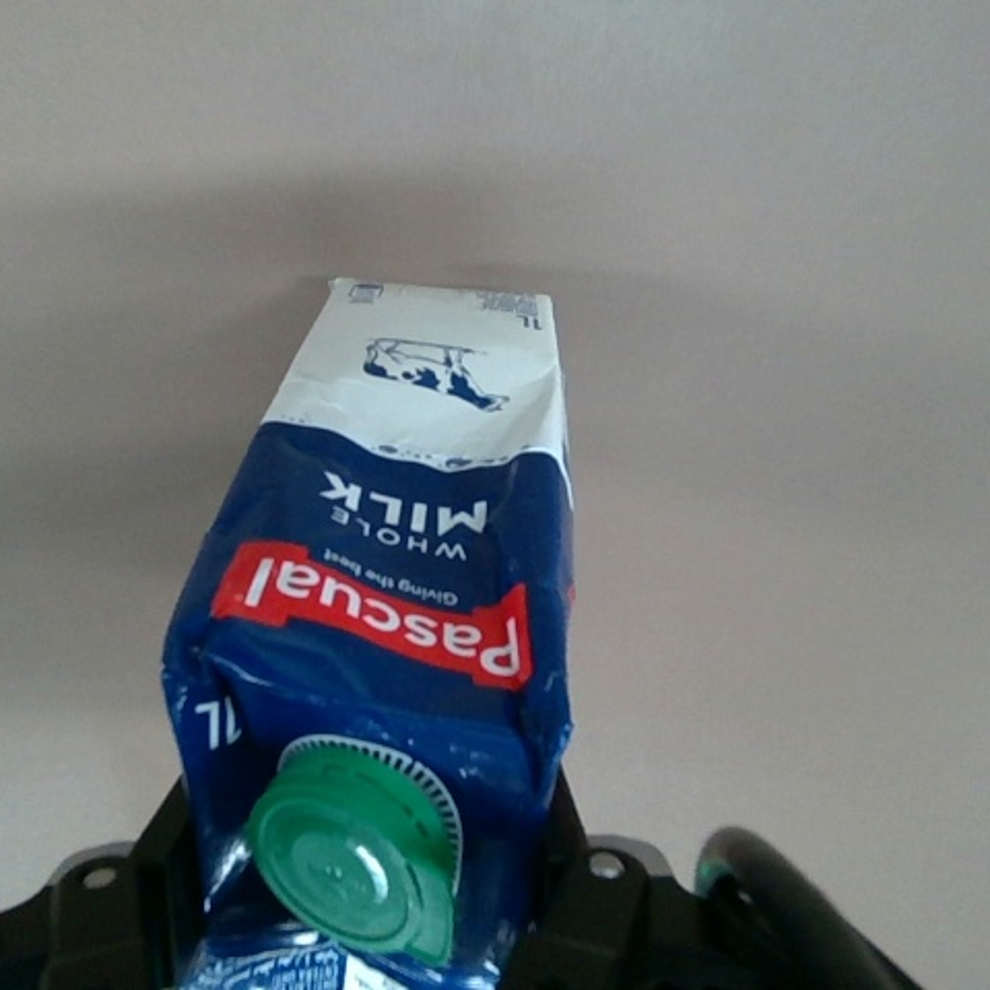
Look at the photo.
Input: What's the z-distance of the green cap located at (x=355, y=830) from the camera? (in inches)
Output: 4 inches.
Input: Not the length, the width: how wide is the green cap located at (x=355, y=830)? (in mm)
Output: 30 millimetres.
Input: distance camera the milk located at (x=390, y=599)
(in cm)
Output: 12 centimetres.
